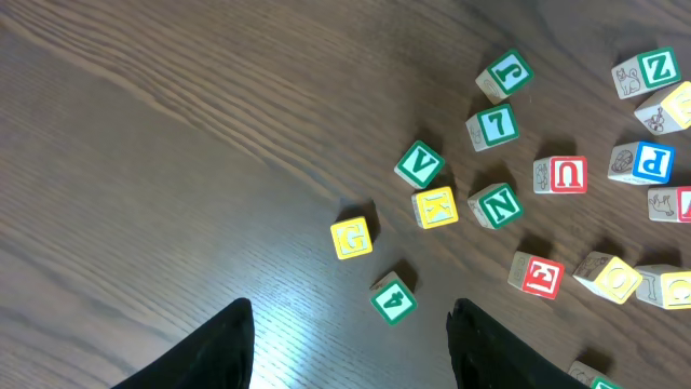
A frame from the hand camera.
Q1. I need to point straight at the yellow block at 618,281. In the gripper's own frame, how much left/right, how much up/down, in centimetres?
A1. right 22 and down 12

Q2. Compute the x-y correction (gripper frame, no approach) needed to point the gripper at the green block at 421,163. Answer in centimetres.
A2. right 6 and down 3

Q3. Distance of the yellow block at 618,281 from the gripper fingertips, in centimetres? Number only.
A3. 30

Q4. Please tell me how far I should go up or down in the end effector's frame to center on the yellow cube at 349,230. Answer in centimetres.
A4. down 8

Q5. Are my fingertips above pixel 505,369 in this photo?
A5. yes

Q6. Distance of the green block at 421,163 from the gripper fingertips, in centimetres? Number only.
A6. 22

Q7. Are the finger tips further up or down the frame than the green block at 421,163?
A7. down

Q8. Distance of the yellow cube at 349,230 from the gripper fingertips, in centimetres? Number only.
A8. 20

